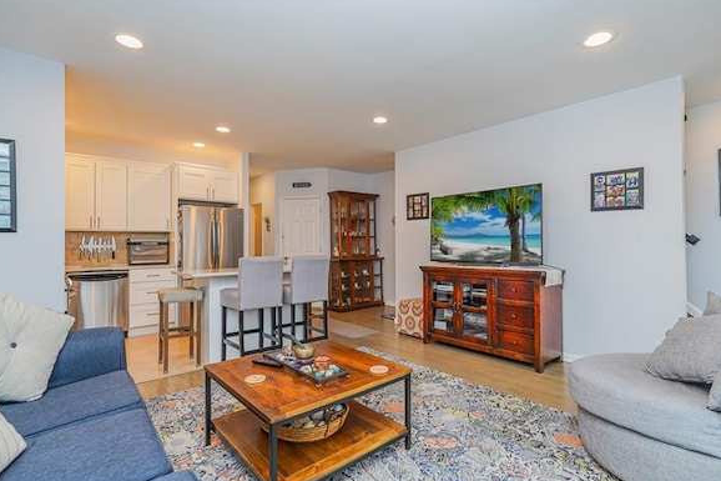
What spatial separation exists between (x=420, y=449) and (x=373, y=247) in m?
5.08

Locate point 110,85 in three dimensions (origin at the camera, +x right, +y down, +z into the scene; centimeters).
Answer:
(-208, -129, 311)

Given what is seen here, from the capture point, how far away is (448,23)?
214cm

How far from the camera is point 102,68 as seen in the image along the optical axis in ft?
9.17

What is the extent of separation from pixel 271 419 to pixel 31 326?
137 cm

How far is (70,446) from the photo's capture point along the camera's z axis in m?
1.34

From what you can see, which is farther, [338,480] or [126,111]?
[126,111]

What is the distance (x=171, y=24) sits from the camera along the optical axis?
2203 mm

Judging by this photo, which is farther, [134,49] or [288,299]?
[288,299]

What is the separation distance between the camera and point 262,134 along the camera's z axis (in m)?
4.50

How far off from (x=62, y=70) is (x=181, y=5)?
4.68 feet

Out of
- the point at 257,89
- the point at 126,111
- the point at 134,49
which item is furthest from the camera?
the point at 126,111

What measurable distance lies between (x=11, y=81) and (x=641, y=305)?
202 inches

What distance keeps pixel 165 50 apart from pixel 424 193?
3328 millimetres

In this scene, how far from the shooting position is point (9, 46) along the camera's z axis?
2535 mm

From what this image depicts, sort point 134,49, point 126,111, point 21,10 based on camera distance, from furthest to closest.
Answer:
point 126,111
point 134,49
point 21,10

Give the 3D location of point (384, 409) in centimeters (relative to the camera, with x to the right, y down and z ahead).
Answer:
(17, 117, 252)

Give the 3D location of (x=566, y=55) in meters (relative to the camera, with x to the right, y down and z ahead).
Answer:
(1.47, -1.31, 2.53)

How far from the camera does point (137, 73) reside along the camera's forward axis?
2861 mm

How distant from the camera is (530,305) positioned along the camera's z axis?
3.31m

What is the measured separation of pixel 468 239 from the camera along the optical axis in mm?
4130

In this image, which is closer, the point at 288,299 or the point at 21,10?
the point at 21,10

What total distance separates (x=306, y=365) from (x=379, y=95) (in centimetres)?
238
